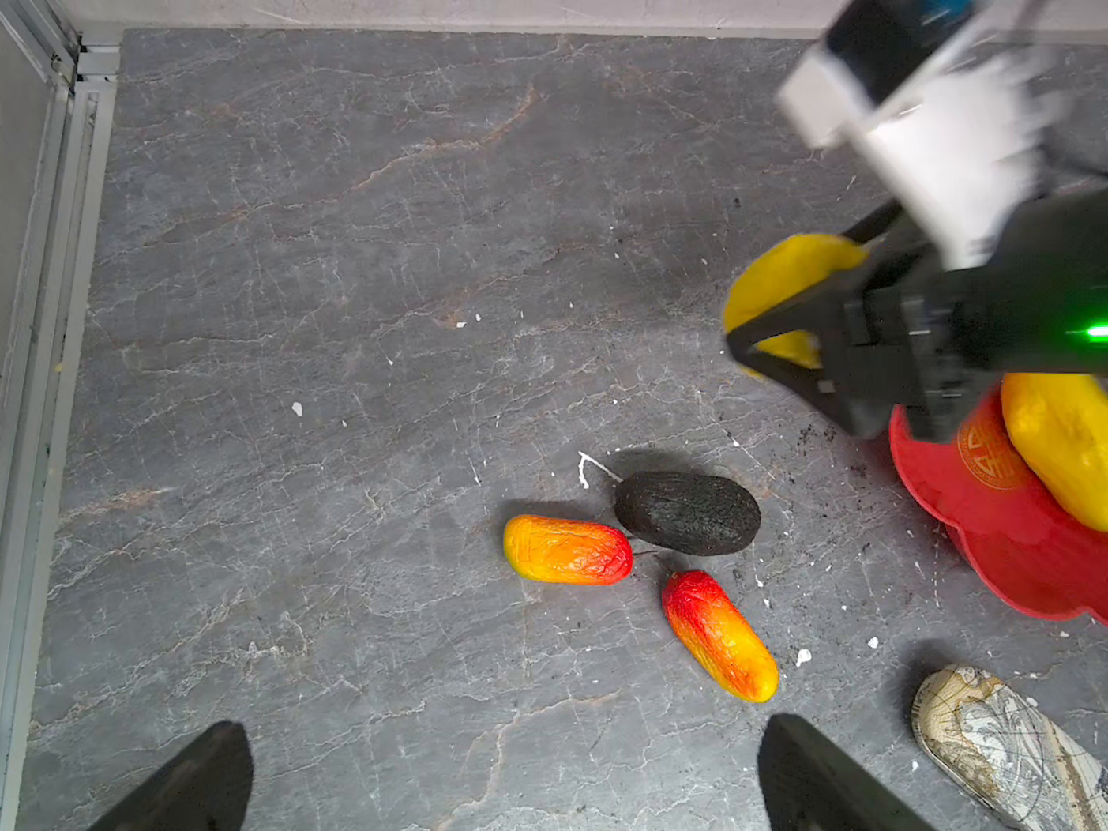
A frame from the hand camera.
| physical length of the red-yellow fruit at (558, 550) | 8 cm |
| the red scalloped fruit bowl at (1064, 570) depth value | 37 cm |
| viewer distance to the bumpy yellow fruit at (1074, 436) | 37 cm |
